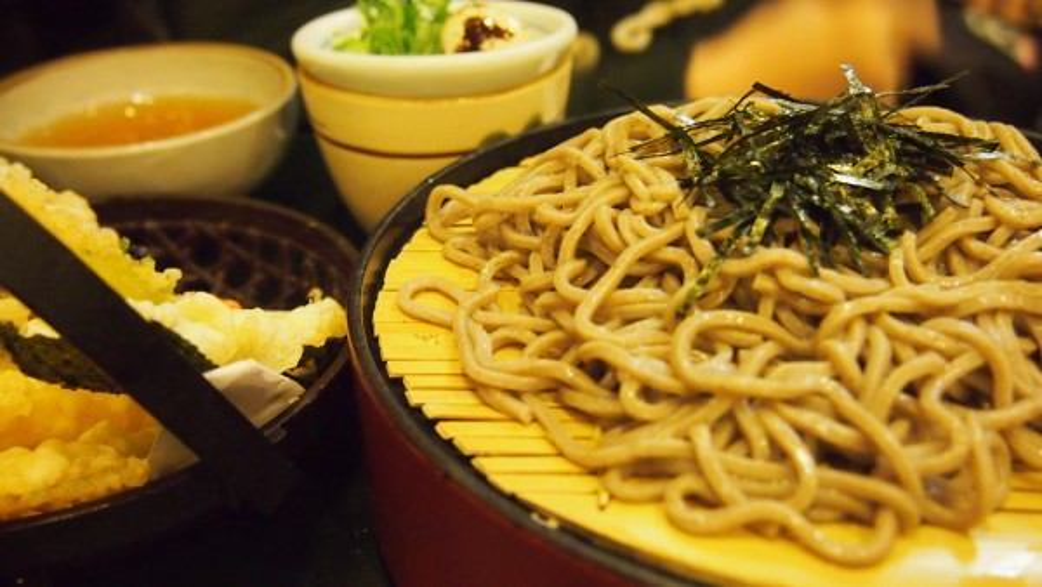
**Compute the depth of the brown dipping broth at [138, 120] in camera coordinates.**
18.7in

**Please estimate the real-world length of the brown dipping broth at [138, 120], taking its longest visible dimension.**
3.7in

**real length of the seaweed garnish at [813, 172]?**
4.0in

**I'd like the distance from the camera to the seaweed garnish at [813, 172].**
11.7in

